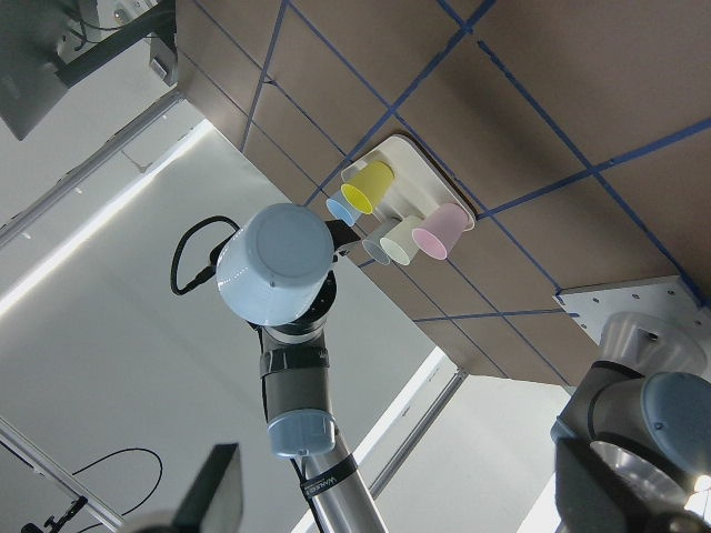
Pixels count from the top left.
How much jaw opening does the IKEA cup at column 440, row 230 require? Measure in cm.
About 6.7 cm across.

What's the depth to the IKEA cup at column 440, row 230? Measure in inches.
Its depth is about 35.2 in.

